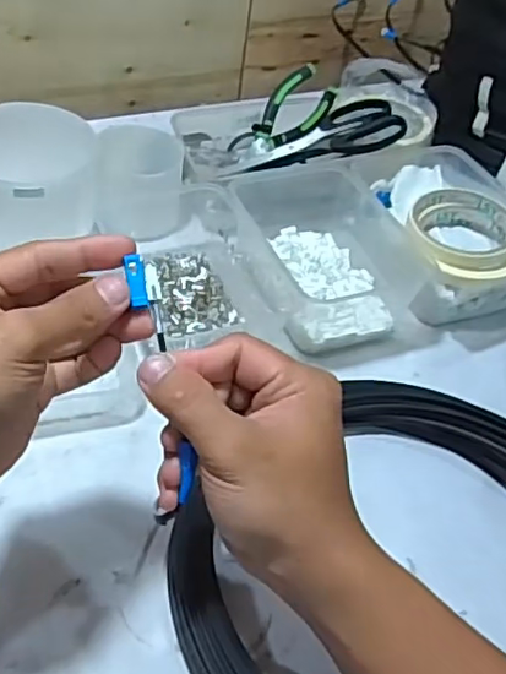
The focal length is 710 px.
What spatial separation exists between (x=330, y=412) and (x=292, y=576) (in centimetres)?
7.5

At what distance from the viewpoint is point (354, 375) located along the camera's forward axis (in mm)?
582

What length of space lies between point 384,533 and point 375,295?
0.218m

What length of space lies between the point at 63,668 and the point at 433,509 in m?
0.265

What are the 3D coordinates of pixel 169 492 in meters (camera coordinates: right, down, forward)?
(-0.040, 0.073, 0.332)

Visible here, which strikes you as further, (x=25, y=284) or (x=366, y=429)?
(x=366, y=429)

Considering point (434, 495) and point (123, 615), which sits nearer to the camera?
point (123, 615)

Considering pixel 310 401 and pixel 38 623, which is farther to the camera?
pixel 38 623

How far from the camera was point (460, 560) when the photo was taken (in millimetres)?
482

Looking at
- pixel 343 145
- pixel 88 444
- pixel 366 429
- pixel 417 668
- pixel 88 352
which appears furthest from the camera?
pixel 343 145

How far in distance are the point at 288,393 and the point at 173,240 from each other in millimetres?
362

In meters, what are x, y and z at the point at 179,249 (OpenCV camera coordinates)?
(-0.069, -0.079, 0.650)

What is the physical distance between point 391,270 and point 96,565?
0.395 meters

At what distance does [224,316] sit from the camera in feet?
1.987

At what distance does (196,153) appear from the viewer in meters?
0.722

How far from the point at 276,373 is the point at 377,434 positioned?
23.4cm

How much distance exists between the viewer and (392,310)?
0.633 metres

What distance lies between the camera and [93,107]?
3.035 ft

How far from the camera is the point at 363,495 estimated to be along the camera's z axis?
0.506m

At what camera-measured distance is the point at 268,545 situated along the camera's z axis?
1.024ft

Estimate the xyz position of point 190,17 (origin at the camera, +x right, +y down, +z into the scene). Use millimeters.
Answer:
(-82, -404, 911)

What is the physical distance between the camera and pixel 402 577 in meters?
0.323

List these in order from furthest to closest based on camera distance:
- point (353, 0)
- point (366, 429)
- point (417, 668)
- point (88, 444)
point (353, 0)
point (366, 429)
point (88, 444)
point (417, 668)
